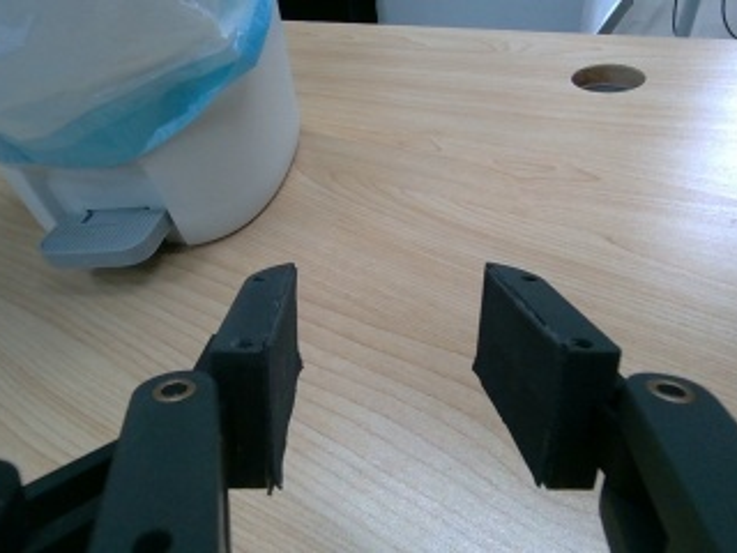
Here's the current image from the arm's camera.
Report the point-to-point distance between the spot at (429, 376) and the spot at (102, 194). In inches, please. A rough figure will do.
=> 8
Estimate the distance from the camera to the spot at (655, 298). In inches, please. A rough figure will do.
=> 9
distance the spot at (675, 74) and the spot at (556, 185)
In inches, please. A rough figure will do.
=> 6
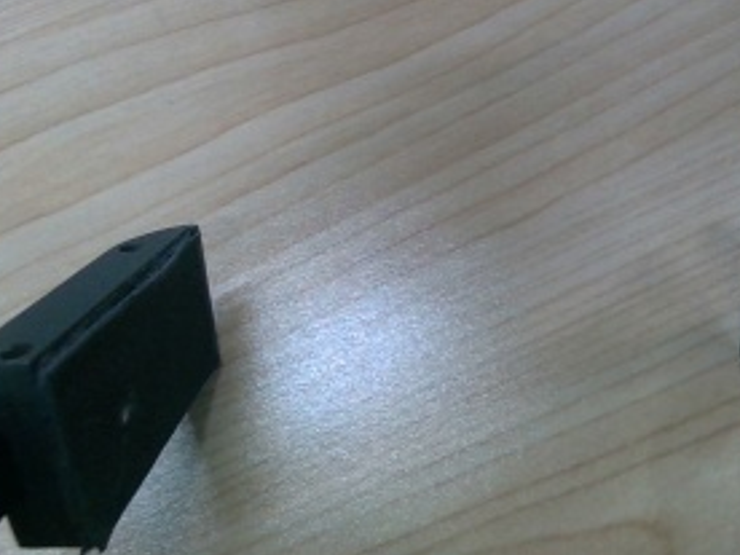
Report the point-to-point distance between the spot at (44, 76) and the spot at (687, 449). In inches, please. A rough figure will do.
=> 6
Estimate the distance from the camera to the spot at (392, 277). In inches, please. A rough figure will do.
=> 4
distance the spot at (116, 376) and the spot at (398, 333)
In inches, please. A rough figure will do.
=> 2
